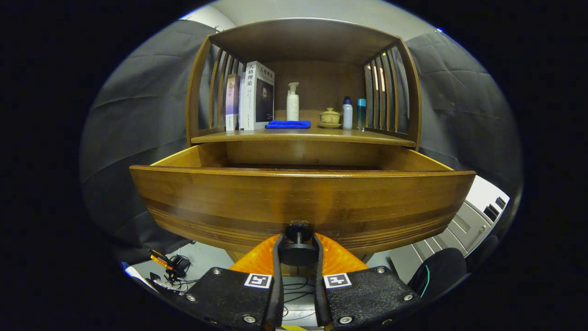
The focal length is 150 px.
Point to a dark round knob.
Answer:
(298, 240)

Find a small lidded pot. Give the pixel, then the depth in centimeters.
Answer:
(329,117), 47.9 centimeters

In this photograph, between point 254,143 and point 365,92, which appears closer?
point 254,143

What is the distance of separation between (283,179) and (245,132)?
28.7 cm

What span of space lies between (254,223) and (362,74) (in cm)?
73.2

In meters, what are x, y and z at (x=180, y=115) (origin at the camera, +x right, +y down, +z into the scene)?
(-0.723, -0.373, 0.715)

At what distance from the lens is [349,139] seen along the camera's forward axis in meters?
0.285

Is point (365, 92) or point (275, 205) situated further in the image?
point (365, 92)

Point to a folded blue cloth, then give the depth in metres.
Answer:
[288,124], 0.477 metres

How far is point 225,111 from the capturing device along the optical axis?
44.6 centimetres

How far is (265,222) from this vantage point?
142 mm

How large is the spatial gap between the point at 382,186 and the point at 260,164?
36.8 cm

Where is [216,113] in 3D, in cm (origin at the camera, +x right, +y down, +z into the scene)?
(-25.2, -19.7, 42.3)

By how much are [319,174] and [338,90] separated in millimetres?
594

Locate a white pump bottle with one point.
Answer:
(293, 101)

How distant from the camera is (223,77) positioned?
37.6cm

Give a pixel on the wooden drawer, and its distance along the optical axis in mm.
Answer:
[300, 201], 132 mm

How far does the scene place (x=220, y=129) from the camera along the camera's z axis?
44.0cm

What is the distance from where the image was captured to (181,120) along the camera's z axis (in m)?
0.729

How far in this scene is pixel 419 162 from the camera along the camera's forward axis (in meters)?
0.229

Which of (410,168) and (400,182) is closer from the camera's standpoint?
(400,182)

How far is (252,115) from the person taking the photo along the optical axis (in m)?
0.416
